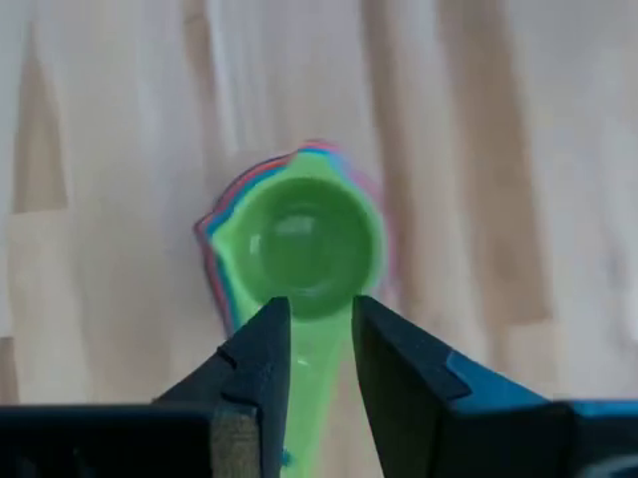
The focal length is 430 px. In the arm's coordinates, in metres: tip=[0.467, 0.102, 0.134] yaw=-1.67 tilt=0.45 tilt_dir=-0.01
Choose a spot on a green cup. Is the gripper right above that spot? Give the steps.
Green cup: at (298, 243)
Spot straight below the gripper: (317, 298)
Error right in the picture ≈ -0.008 m
Error up in the picture ≈ 0.024 m
Picture right, in the arm's axes = (cos(yaw), sin(yaw)) = (cos(-1.67), sin(-1.67)) = (-0.099, -0.995)
Picture up, in the arm's axes = (-sin(yaw), cos(yaw)) = (0.995, -0.099)
Move = error right · picture right + error up · picture up = -0.008 · (-0.099, -0.995) + 0.024 · (0.995, -0.099) = (0.025, 0.006) m
Target = tip + move = (0.467, 0.102) + (0.025, 0.006) = (0.492, 0.108) m
Length of the move = √(0.025² + 0.006²) = 0.026 m
Lined up (within 0.02 m)? 0.026 ≥ 0.02, so no
